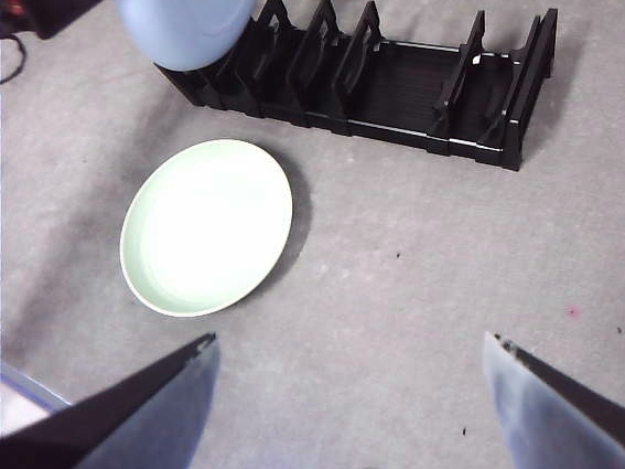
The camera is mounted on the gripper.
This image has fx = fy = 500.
How broad is the pale green plate near <206, 224>? 20.1 cm
